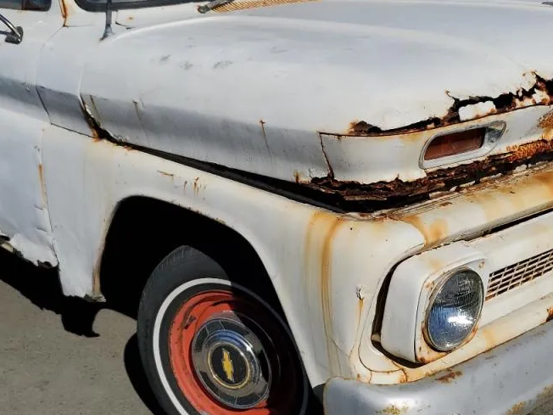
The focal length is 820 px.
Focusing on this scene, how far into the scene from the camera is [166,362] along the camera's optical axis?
9.39 feet

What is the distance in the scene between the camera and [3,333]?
12.9ft

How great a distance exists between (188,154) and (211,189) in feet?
0.48

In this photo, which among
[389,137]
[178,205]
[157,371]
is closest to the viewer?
[389,137]

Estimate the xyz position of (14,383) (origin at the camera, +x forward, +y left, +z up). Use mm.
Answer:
(3469, 1114, -748)

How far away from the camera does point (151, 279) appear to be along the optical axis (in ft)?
9.27

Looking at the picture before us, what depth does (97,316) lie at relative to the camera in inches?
160

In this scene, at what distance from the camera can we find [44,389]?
341 centimetres

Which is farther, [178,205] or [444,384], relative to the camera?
[178,205]

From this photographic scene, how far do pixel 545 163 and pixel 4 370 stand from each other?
8.06 ft

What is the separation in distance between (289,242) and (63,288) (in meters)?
1.35

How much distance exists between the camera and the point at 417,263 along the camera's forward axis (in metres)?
1.98

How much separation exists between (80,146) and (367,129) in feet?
4.24

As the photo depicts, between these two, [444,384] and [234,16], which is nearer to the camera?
[444,384]

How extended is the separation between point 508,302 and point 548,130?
495mm

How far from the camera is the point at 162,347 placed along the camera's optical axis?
2.86 metres

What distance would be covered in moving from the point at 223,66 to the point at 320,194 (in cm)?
49

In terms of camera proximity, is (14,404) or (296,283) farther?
(14,404)

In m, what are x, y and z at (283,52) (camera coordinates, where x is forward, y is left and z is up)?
(2.32, -0.02, 0.44)

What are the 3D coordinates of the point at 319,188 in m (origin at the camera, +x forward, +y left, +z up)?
(2.06, -0.11, 0.05)

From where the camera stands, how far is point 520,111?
2.11 metres

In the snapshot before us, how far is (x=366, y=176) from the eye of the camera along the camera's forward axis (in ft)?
6.46

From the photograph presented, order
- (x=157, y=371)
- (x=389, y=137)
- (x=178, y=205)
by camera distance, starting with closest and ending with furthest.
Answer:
(x=389, y=137) < (x=178, y=205) < (x=157, y=371)
